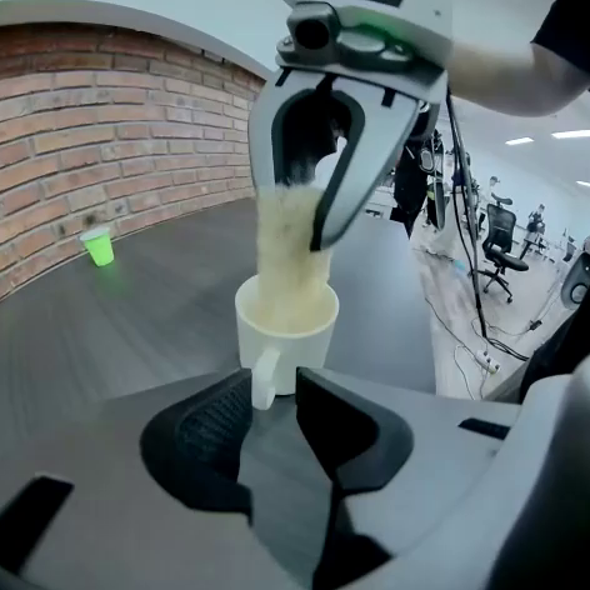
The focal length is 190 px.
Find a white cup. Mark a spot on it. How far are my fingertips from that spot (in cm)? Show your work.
Where the fingertips would meet: at (289, 367), depth ≈ 11.0 cm
White cup: at (273, 354), depth ≈ 14.1 cm
Forward = object depth − fingertip depth = 14.1 − 11.0 = 3.1 cm
Right of the fingertips ≈ -1.0 cm
Down from the fingertips ≈ 0.3 cm
Straight-line distance = √(forward² + right² + down²) = √(3.1² + (-1.0)² + 0.3²) = 3.3 cm
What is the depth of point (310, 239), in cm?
11.4
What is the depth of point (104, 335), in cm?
21.6
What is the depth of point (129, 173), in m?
0.487
